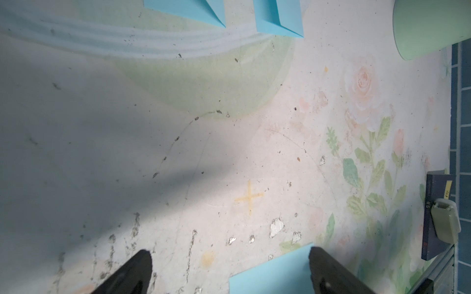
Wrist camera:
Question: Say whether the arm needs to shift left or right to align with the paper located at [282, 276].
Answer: I'd say right.

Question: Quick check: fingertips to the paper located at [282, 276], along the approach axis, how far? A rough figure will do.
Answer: 5 centimeters forward.

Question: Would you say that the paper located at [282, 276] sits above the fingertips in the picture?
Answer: No.

